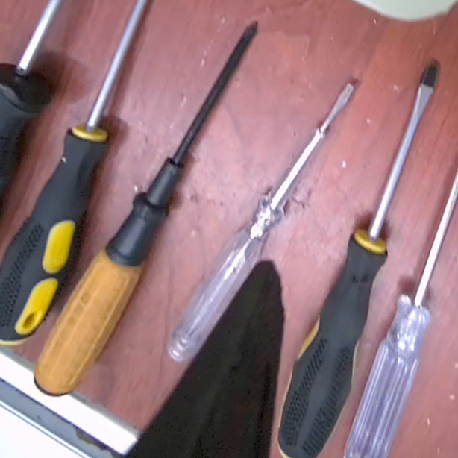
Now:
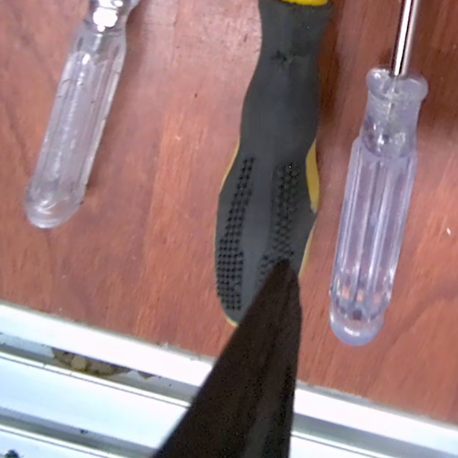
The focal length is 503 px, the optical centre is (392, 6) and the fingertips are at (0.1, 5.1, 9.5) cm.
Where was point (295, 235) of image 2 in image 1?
[340, 399]
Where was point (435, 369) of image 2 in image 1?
out of view
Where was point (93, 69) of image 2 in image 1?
[242, 262]
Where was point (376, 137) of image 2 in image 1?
[397, 342]
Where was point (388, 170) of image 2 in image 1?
[400, 367]
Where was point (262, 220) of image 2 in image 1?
[325, 383]
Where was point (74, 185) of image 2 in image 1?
[201, 334]
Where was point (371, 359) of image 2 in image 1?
out of view
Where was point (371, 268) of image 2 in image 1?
[374, 440]
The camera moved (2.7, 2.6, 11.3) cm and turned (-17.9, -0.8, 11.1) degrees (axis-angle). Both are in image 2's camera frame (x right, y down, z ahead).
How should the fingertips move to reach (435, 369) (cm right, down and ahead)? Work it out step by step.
Match in image 1: out of view, so can't triangulate
Depth by eye ≈ 15.7 cm
Right of the camera ≈ 1.4 cm
Down from the camera ≈ 10.6 cm
From the fingertips = (right, down, depth) - fingertips = (1.4, 10.6, 15.7) - (0.1, 5.1, 9.5) = (1.3, 5.5, 6.2) cm
Is that point where the fingertips would close? no
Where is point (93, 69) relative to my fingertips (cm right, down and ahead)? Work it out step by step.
Match in image 1: (242, 262)
Lens distortion: small
Corrected for the turn = (242, 262) rotated by (17.9, 0.8, -11.1) degrees = (297, 107)
Disparity in x = 297 - 93 = 204 px
Pixels from centre = 297 - 392 = -95 px
Depth = (focal length * move right - pixels from centre * move ahead) / disparity = (503 * 2.7 - (-95) * 11.3) / 204 = (1358.1 - (-1073.5)) / 204 = 2431.6 / 204 = 11.9 cm
Right of the camera = (x - centre x) * depth / focal length = (93 - 392) * 11.9 / 503 = -7.1 cm
Down from the camera = (y - centre y) * depth / focal length = (69 - 6) * 11.9 / 503 = 1.5 cm
From the fingertips = (right, down, depth) - fingertips = (-7.1, 1.5, 11.9) - (0.1, 5.1, 9.5) = (-7.2, -3.6, 2.4) cm
Is that point where the fingertips would close? no
